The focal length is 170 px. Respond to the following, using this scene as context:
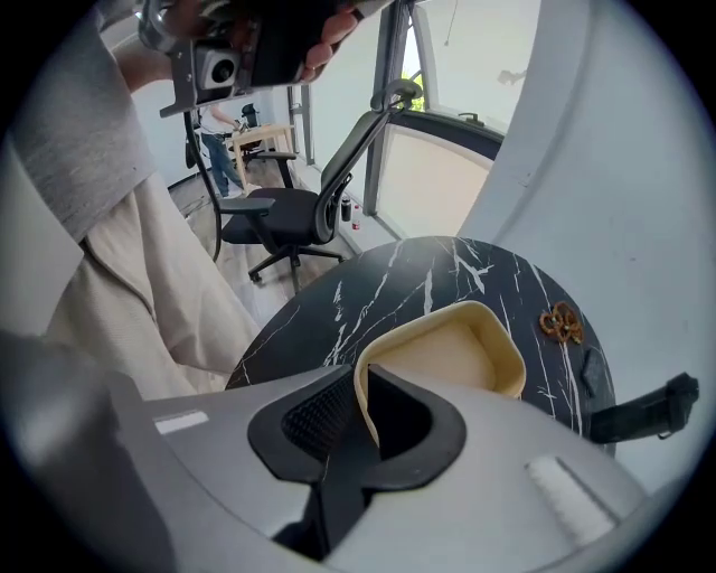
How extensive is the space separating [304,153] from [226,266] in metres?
2.118

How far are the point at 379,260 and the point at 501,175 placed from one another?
1.297 ft

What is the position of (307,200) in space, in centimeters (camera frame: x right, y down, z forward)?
(-30.2, -46.5, 88.7)

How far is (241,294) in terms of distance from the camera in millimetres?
1004

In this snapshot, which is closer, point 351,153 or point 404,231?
point 351,153

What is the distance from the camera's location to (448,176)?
2.416 ft

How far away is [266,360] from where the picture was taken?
0.567ft

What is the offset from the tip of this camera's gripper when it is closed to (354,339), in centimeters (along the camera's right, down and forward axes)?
(0.0, 1.8, 9.2)

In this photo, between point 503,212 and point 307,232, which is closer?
point 503,212

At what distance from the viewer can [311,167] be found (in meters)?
2.140

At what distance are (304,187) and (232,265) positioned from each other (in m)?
1.240

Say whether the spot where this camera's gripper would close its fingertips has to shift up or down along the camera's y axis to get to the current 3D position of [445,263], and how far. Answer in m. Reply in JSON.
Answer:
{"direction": "up", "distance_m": 0.086}

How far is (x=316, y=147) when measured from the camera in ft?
6.255

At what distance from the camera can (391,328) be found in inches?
8.23

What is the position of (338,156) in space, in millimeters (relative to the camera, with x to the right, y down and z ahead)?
(-97, -573, 658)

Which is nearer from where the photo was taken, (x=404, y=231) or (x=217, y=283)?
(x=217, y=283)

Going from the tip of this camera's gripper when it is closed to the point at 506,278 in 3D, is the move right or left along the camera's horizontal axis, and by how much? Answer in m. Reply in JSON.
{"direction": "right", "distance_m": 0.301}

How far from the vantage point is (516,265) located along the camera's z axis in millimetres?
300

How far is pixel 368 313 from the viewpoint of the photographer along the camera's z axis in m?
0.220

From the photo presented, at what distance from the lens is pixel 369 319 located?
0.215 meters

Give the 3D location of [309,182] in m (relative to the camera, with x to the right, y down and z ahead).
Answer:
(-0.611, -1.200, 1.824)

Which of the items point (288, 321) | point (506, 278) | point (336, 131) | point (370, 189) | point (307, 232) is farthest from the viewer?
point (336, 131)

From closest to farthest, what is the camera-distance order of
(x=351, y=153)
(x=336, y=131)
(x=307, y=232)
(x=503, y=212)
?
(x=503, y=212) < (x=351, y=153) < (x=307, y=232) < (x=336, y=131)

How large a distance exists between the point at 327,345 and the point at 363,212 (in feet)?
4.613

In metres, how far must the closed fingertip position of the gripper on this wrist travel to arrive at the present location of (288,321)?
0.130

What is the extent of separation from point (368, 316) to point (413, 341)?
0.069 metres

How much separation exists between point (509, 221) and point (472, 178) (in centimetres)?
45.0
